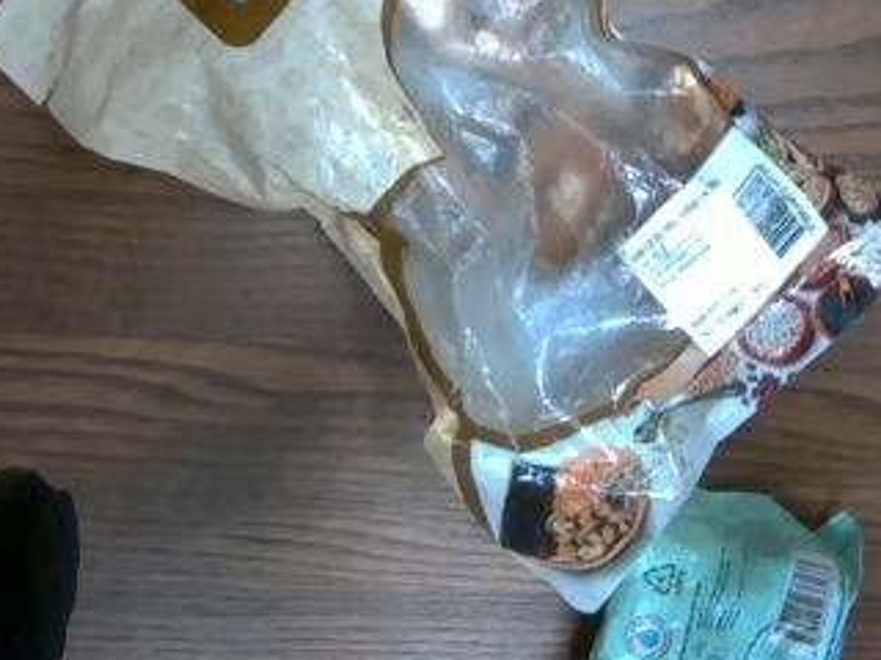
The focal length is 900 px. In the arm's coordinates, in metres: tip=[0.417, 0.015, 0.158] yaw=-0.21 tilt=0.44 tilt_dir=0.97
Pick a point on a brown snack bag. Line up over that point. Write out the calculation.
Brown snack bag: at (304, 26)
Spot straight below the gripper: (396, 316)
Offset right in the image ≈ -0.022 m
Offset up in the image ≈ 0.069 m
Image right, in the arm's axes = (cos(yaw), sin(yaw)) = (cos(-0.21), sin(-0.21)) = (0.978, -0.208)
Image up, in the arm's axes = (-sin(yaw), cos(yaw)) = (0.208, 0.978)
Move = offset right * image right + offset up * image up = -0.022 * (0.978, -0.208) + 0.069 * (0.208, 0.978) = (-0.007, 0.072) m
Goal = tip + move = (0.417, 0.015) + (-0.007, 0.072) = (0.410, 0.087) m
Length of the move = sqrt((-0.007)^2 + 0.072^2) = 0.072 m
Lined up already (within 0.02 m)? 0.072 >= 0.02, so no
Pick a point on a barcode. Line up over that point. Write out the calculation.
Barcode: at (775, 207)
Spot straight below the gripper: (396, 316)
Offset right in the image ≈ 0.098 m
Offset up in the image ≈ 0.028 m
Image right, in the arm's axes = (cos(yaw), sin(yaw)) = (cos(-0.21), sin(-0.21)) = (0.978, -0.208)
Image up, in the arm's axes = (-sin(yaw), cos(yaw)) = (0.208, 0.978)
Move = offset right * image right + offset up * image up = 0.098 * (0.978, -0.208) + 0.028 * (0.208, 0.978) = (0.102, 0.007) m
Goal = tip + move = (0.417, 0.015) + (0.102, 0.007) = (0.519, 0.022) m
Length of the move = sqrt(0.102^2 + 0.007^2) = 0.102 m
Lined up already (within 0.02 m)? 0.102 >= 0.02, so no
